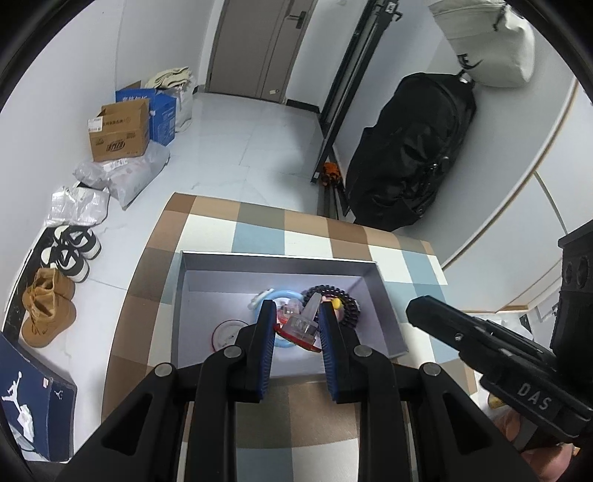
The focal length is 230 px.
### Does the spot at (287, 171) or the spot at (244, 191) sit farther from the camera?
The spot at (287, 171)

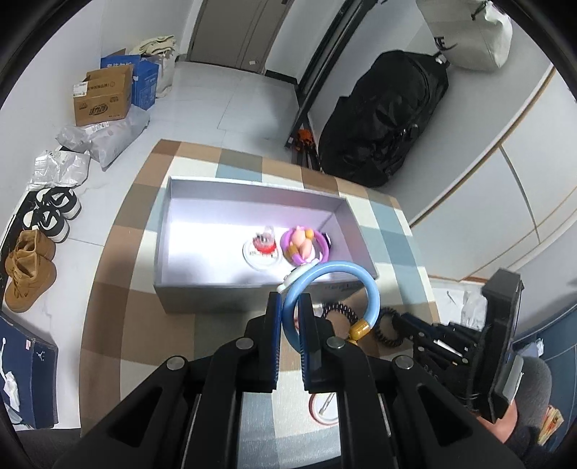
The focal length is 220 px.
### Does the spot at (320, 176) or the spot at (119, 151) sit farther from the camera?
The spot at (119, 151)

